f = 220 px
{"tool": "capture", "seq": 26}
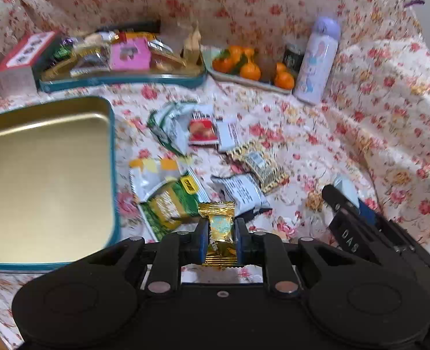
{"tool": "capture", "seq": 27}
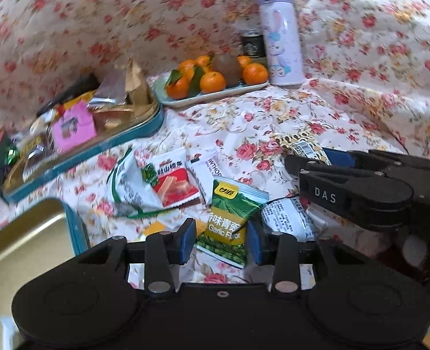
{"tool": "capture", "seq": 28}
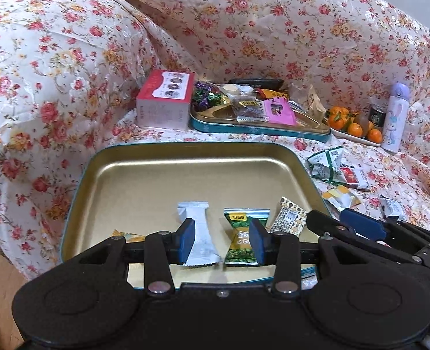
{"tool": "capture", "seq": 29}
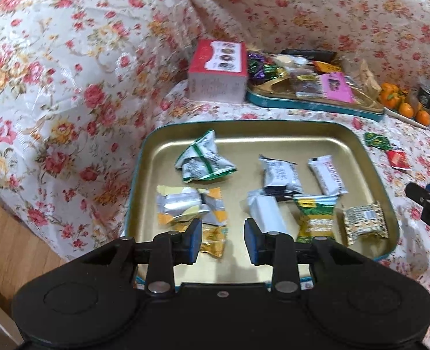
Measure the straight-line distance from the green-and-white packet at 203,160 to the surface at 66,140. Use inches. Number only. 6.1
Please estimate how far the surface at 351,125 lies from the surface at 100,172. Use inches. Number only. 16.2
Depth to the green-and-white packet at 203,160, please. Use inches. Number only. 9.9
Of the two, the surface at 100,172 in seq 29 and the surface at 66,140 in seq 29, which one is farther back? surface at 100,172 in seq 29
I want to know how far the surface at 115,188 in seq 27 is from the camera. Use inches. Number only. 7.0
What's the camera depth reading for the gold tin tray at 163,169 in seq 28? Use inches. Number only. 12.3
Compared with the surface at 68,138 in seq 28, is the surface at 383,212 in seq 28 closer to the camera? No.
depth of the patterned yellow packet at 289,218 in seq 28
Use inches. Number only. 9.7
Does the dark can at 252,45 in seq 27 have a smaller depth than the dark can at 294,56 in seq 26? Yes.
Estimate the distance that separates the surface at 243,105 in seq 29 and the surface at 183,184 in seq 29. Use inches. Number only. 7.4
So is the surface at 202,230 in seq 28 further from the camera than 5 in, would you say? Yes.
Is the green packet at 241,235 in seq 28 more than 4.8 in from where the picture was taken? Yes.
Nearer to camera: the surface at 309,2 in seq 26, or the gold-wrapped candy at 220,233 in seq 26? gold-wrapped candy at 220,233 in seq 26
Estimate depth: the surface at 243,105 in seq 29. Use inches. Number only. 14.2
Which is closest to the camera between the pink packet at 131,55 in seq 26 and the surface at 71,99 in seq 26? surface at 71,99 in seq 26
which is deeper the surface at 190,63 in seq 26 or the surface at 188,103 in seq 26 surface at 190,63 in seq 26
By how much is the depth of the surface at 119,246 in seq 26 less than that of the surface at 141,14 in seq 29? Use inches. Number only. 5.8
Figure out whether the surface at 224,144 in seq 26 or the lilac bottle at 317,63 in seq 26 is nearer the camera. surface at 224,144 in seq 26
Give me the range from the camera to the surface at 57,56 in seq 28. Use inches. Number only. 7.8
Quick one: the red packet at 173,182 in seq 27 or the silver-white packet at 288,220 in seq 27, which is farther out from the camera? red packet
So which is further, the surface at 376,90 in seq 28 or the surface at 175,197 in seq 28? surface at 376,90 in seq 28
